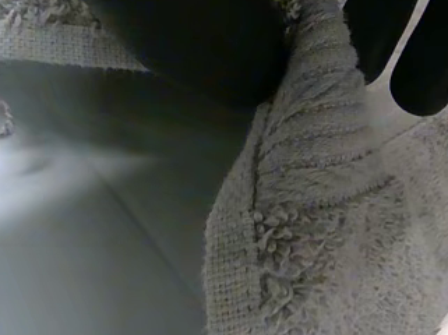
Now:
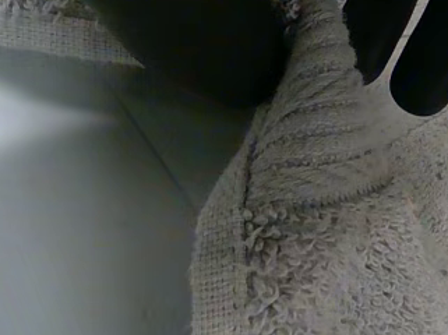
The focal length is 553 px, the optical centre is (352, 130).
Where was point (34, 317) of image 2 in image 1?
out of view
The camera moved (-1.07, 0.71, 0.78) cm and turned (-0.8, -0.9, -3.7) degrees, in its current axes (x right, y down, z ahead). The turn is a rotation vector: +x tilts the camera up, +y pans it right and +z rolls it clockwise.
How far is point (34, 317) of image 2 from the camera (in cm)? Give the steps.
Same point in image 1: out of view, so can't triangulate
Depth by eye ≈ 10.3 cm
